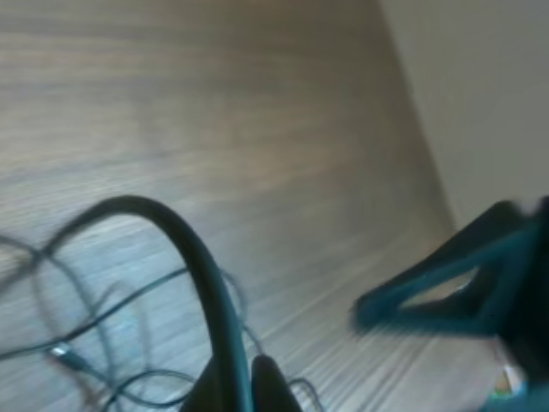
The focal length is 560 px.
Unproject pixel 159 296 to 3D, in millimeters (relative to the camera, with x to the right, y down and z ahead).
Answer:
(-84, 66, 405)

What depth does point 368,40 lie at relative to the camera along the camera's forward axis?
2.688 ft

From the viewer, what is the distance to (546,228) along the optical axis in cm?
22.0

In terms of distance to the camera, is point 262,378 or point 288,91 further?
point 288,91

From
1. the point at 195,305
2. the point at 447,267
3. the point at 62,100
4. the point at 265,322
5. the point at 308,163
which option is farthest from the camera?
the point at 308,163

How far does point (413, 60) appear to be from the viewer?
90.4cm

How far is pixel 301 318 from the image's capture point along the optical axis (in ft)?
1.743

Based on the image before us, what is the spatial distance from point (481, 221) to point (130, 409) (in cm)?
26.1

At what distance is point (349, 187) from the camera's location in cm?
66.4

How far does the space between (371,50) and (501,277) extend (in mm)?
650

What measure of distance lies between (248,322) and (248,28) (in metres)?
0.305

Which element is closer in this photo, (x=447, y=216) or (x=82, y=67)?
(x=82, y=67)

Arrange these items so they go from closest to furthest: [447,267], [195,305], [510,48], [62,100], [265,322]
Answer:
[447,267]
[62,100]
[195,305]
[265,322]
[510,48]

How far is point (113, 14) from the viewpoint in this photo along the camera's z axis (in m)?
0.433

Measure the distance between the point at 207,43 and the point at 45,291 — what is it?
0.942ft

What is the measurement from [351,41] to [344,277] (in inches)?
13.65

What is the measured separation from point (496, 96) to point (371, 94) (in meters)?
0.218

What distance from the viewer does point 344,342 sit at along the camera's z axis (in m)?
0.579

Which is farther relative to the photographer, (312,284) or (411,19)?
(411,19)

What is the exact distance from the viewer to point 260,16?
60.2 centimetres

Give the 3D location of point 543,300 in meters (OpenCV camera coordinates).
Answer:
(0.107, 0.037, 0.227)

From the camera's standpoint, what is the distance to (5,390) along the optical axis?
0.305 metres

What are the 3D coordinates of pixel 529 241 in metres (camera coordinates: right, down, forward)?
(0.098, 0.014, 0.218)
